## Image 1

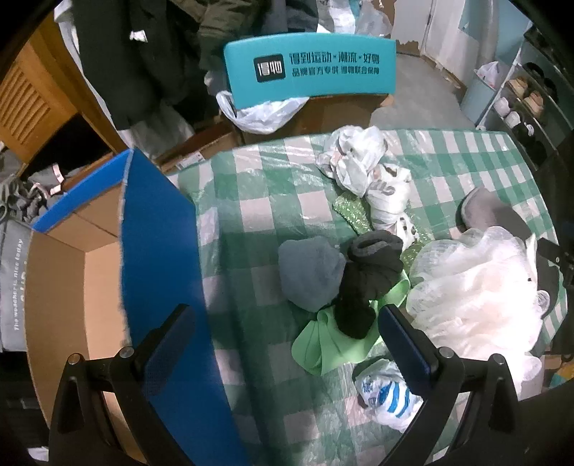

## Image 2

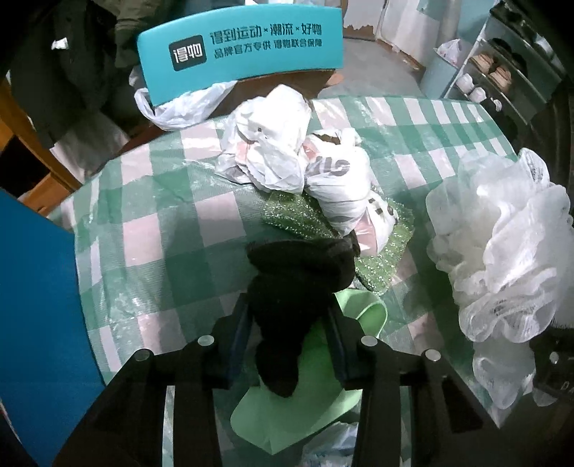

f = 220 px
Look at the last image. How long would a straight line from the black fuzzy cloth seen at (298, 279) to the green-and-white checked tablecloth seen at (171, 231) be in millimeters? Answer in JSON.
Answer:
{"result_mm": 97}
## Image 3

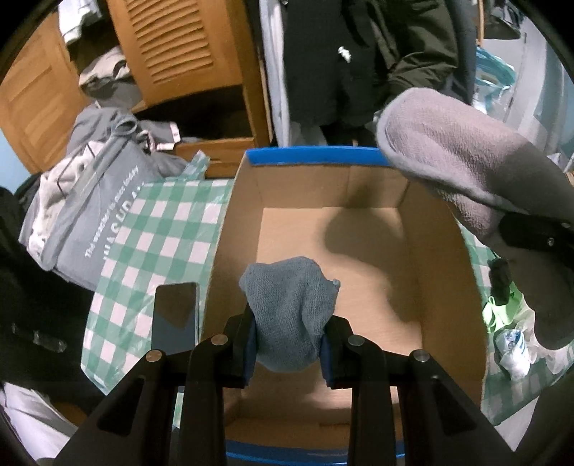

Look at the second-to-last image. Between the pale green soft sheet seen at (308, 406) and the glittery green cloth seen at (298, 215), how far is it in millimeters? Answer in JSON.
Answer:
{"result_mm": 119}
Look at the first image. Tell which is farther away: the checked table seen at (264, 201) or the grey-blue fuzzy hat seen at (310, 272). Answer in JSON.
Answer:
{"result": "checked table"}
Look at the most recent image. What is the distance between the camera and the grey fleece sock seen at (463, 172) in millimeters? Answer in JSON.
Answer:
{"result_mm": 78}
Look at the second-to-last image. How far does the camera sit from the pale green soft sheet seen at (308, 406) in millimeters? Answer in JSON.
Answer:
{"result_mm": 93}
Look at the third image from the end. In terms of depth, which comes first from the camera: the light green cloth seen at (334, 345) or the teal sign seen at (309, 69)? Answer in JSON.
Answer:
{"result": "light green cloth"}
